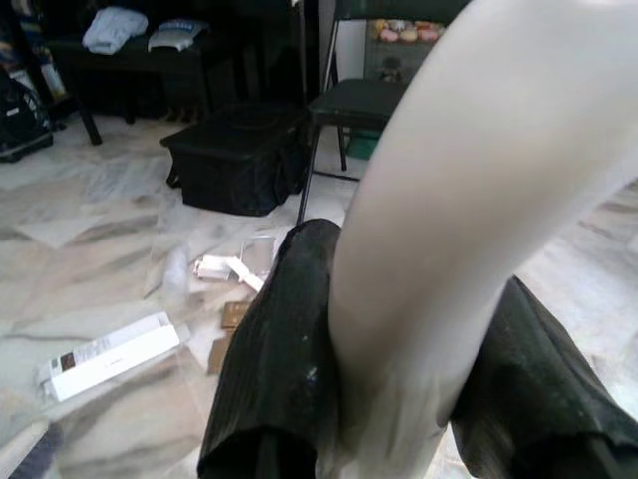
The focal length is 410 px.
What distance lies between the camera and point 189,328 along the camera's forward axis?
38.04 inches

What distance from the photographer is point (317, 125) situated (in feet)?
3.724

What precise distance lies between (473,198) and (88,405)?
98.6 cm

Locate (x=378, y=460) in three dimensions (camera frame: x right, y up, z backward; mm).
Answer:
(11, -42, -70)

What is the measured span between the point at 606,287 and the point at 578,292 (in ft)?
0.278

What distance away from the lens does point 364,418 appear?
0.064 m

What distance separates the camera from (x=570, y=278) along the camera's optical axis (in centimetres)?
108.2

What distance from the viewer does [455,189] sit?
62 mm

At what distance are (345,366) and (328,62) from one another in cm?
127.0

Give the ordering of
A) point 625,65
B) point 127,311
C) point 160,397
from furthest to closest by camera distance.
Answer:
1. point 127,311
2. point 160,397
3. point 625,65

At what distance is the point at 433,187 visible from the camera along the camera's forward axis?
0.209 feet

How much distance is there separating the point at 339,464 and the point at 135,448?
2.849 ft

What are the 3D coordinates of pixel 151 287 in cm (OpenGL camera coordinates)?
(-45.1, -16.0, -107.6)

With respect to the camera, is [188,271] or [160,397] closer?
[160,397]

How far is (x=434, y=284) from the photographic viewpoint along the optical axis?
2.64 inches

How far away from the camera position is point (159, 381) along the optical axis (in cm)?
86.0

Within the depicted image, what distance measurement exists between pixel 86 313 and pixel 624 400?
1.246 meters

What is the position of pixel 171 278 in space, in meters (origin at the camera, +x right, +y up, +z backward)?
(-0.387, -0.133, -1.057)

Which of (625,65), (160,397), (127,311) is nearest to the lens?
(625,65)

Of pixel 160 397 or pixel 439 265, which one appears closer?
pixel 439 265

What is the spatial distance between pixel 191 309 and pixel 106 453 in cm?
35.2

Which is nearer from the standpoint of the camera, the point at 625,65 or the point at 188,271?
the point at 625,65

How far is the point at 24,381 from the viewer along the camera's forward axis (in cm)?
86.7
